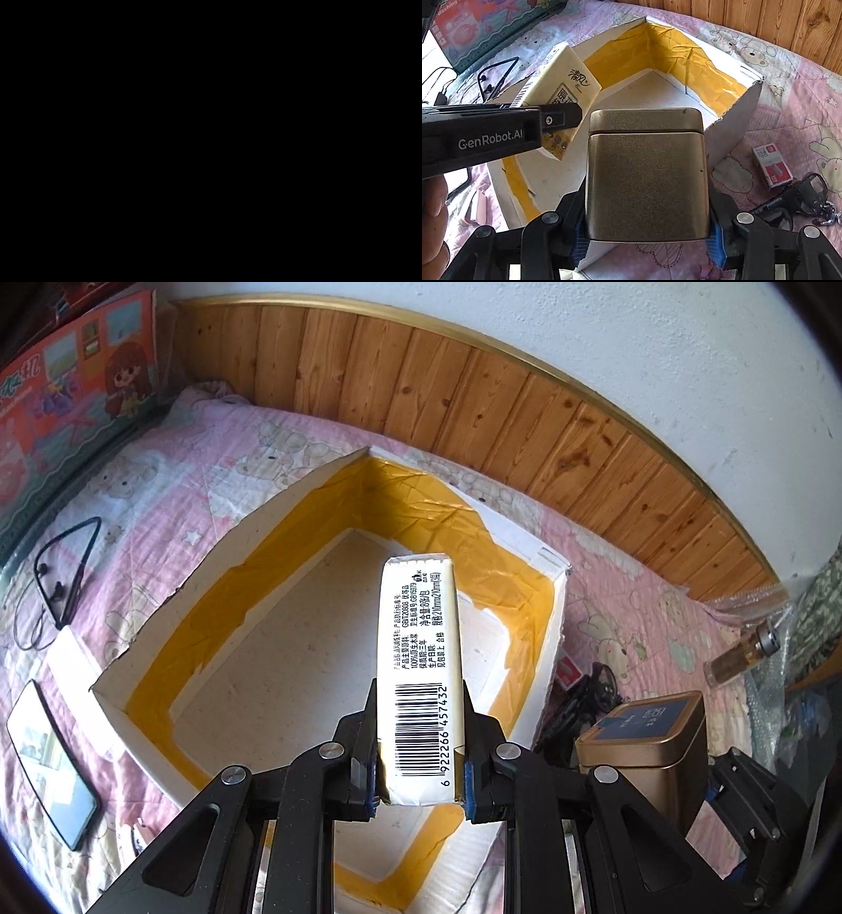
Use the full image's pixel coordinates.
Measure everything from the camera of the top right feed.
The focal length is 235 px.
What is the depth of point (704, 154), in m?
0.086
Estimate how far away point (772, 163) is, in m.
0.281
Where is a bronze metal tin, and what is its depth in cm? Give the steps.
Pixel: (646, 178)
Edges: (586, 176), (706, 174)
Span in the image = √((706 − 586)² + (176 − 174)²) = 120 px
True span ≈ 4.4 cm
Distance from the camera = focal length × true span ÷ span in the image = 235 × 4.4 ÷ 120 = 8.6 cm
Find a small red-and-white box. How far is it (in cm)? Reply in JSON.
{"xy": [773, 167], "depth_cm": 27.6}
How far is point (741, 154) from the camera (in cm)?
31.8
